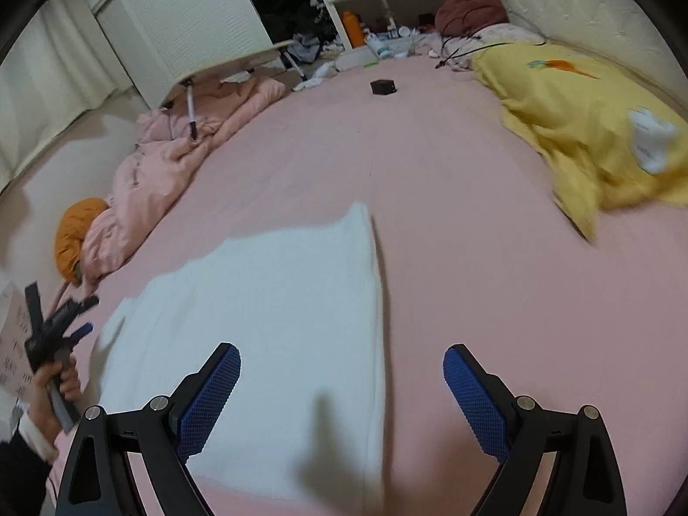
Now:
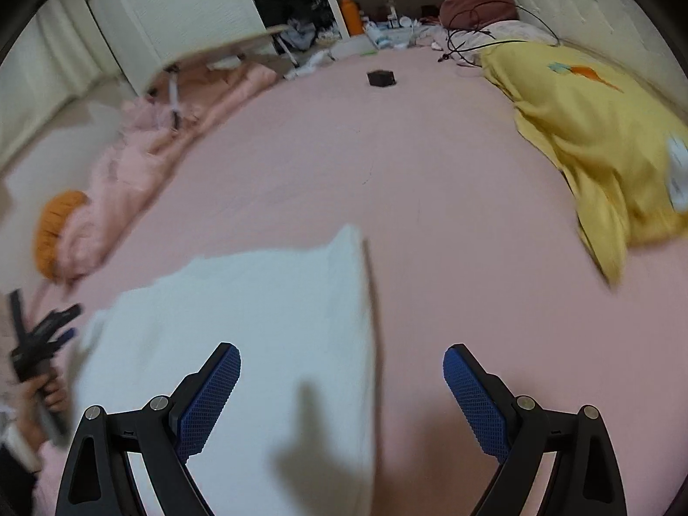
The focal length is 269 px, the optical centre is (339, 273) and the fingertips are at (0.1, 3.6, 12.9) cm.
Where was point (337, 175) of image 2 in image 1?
[344, 172]
